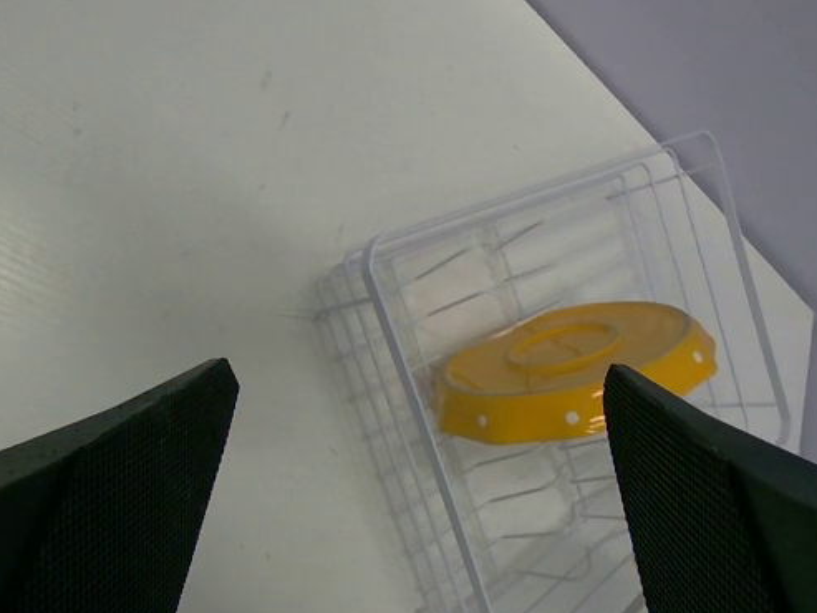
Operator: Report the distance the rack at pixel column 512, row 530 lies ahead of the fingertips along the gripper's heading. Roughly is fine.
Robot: Something like 0.11 metres.
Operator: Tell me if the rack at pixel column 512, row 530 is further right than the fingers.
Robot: yep
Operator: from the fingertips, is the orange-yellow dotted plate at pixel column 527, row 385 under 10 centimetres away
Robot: nope
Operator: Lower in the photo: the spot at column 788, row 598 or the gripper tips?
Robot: The spot at column 788, row 598 is lower in the photo.
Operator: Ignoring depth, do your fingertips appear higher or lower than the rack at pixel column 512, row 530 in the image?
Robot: The fingertips are higher in the image.
